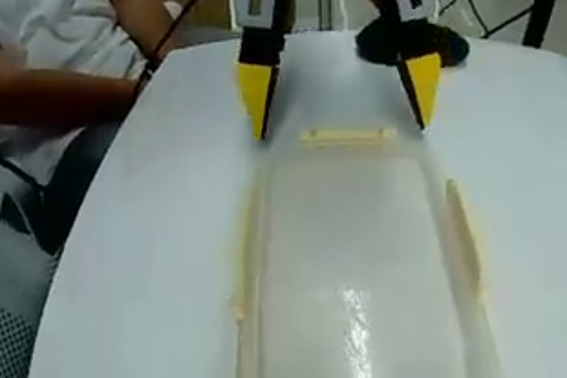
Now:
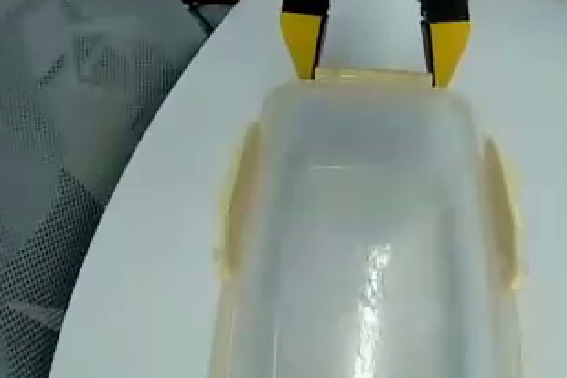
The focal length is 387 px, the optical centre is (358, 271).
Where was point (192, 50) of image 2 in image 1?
[38, 301]
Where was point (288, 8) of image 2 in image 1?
moved
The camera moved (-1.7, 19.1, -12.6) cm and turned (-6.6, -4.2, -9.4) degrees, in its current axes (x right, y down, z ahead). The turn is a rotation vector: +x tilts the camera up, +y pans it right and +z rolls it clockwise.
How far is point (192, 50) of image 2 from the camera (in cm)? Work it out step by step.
Match in image 1: (38, 301)
Lens distortion: too large to triangulate
Depth ≈ 32.0 cm
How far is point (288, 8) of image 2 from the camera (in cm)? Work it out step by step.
Match in image 1: it moved, so can't triangulate
Depth ≈ 15.4 cm
